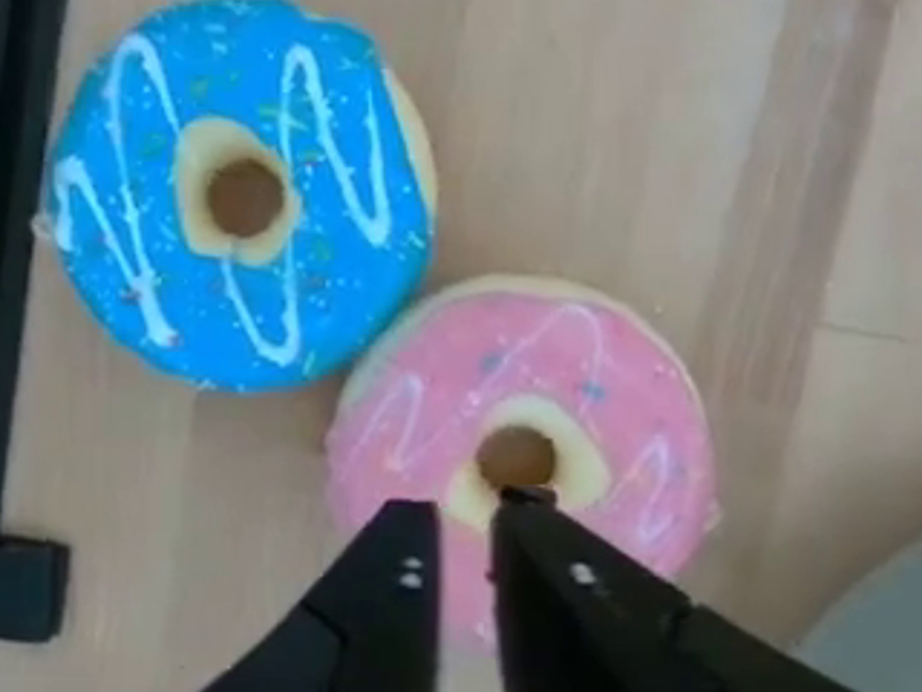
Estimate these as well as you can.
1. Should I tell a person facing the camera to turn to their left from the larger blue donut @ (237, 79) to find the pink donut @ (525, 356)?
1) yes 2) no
1)
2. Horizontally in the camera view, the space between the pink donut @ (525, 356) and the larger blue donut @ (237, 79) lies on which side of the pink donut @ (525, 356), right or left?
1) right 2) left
2)
